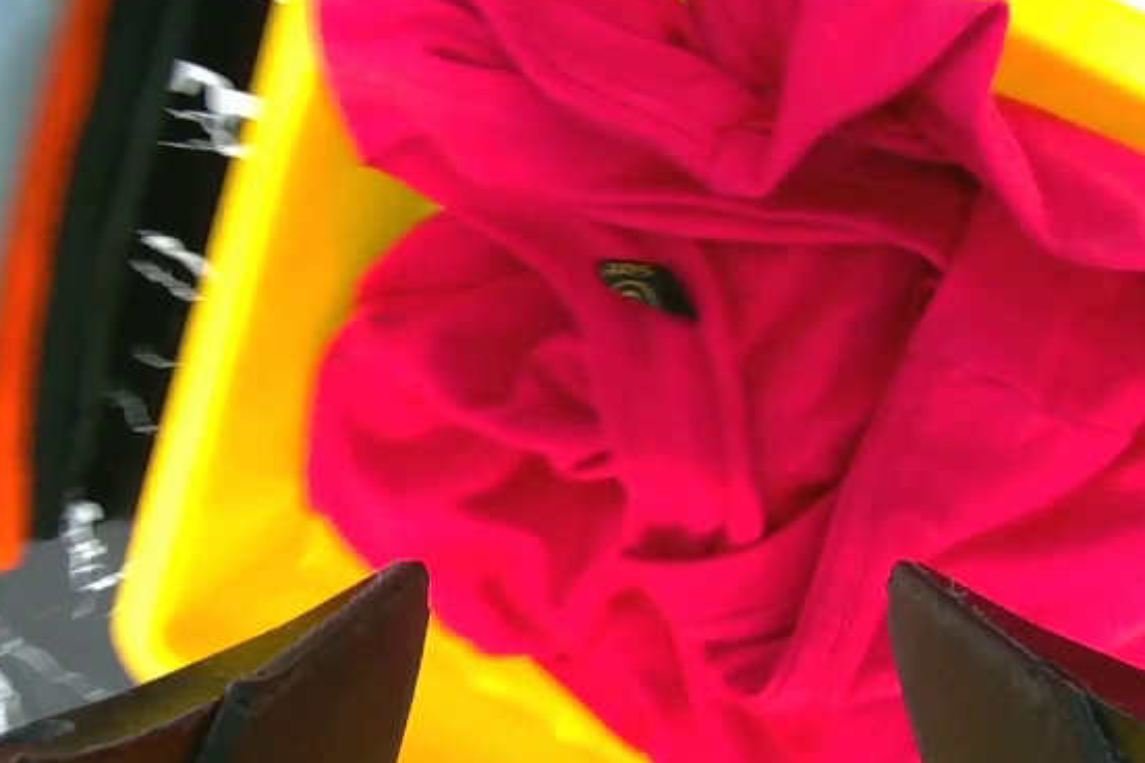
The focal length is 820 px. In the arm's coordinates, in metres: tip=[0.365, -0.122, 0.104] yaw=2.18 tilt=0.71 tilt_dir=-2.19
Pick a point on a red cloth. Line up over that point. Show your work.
Red cloth: pixel (990, 351)
Going straight down, the gripper lands at: (702, 532)
Gap right in the picture ≈ 0.058 m
Gap up in the picture ≈ 0.041 m
Picture right, in the arm's axes = (cos(yaw), sin(yaw)) = (cos(2.18), sin(2.18)) = (-0.572, 0.820)
Picture up, in the arm's axes = (-sin(yaw), cos(yaw)) = (-0.820, -0.572)
Move = gap right × picture right + gap up × picture up = 0.058 × (-0.572, 0.820) + 0.041 × (-0.820, -0.572) = (-0.067, 0.024) m
Goal = tip + move = (0.365, -0.122) + (-0.067, 0.024) = (0.298, -0.098) m
Distance to move = √((-0.067)² + 0.024²) = 0.071 m
Lined up before the move (within 0.02 m)? 0.071 ≥ 0.02, so no
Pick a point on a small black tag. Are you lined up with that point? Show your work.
Small black tag: pixel (652, 285)
Going straight down, the gripper lands at: (702, 532)
Gap right in the picture ≈ -0.010 m
Gap up in the picture ≈ 0.054 m
Picture right, in the arm's axes = (cos(yaw), sin(yaw)) = (cos(2.18), sin(2.18)) = (-0.572, 0.820)
Picture up, in the arm's axes = (-sin(yaw), cos(yaw)) = (-0.820, -0.572)
Move = gap right × picture right + gap up × picture up = -0.010 × (-0.572, 0.820) + 0.054 × (-0.820, -0.572) = (-0.039, -0.039) m
Goal = tip + move = (0.365, -0.122) + (-0.039, -0.039) = (0.326, -0.161) m
Distance to move = √((-0.039)² + (-0.039)²) = 0.055 m
Lined up (within 0.02 m)? 0.055 ≥ 0.02, so no
